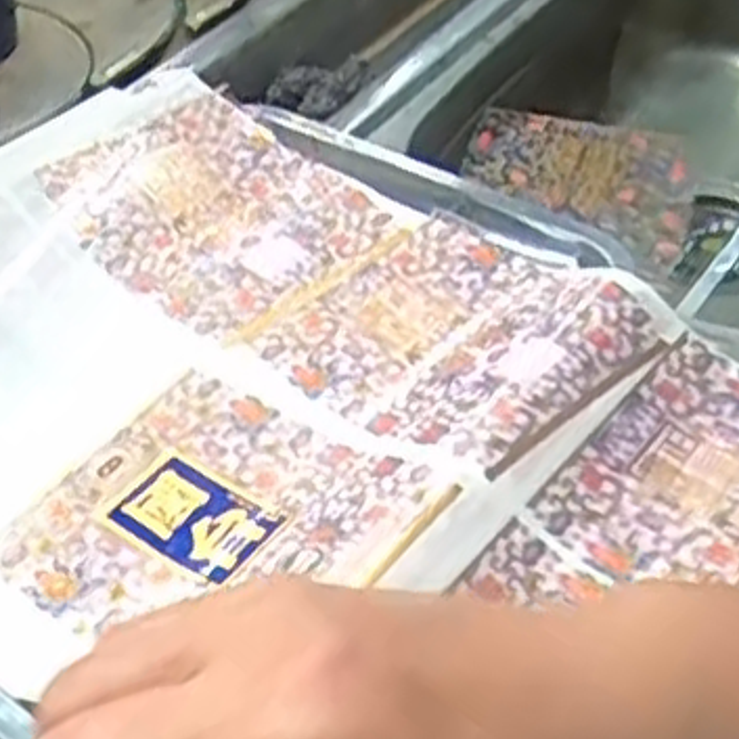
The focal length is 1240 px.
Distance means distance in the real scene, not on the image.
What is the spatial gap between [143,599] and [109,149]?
0.891 ft

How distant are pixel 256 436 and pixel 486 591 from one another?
0.12 meters

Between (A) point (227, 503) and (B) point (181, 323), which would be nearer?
(A) point (227, 503)

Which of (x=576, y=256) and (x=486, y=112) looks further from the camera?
(x=486, y=112)

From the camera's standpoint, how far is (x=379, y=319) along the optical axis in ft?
1.86

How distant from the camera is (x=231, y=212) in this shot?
62.2cm

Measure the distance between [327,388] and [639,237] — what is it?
255 millimetres

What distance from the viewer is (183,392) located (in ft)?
1.74

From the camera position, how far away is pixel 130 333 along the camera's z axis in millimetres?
559

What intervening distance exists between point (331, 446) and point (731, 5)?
0.60m

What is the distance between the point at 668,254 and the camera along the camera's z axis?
69.4 centimetres

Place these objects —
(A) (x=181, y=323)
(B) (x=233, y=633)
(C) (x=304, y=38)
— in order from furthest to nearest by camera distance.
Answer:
(C) (x=304, y=38) > (A) (x=181, y=323) > (B) (x=233, y=633)

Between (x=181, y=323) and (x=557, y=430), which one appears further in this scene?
(x=181, y=323)

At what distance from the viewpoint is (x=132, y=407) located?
530mm

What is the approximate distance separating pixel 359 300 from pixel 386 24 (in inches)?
13.57

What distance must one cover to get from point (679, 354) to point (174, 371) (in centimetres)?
21.8

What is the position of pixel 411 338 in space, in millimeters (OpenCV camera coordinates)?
(18, -14, 556)

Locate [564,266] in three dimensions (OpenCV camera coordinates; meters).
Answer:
(0.088, -0.046, 0.575)

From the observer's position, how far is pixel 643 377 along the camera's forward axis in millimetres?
527

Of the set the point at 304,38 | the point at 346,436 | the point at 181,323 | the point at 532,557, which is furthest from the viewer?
the point at 304,38

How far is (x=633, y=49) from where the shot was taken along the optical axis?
0.92 metres

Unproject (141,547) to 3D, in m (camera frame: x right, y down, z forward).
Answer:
(-0.088, 0.069, 0.469)

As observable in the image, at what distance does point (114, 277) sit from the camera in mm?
585
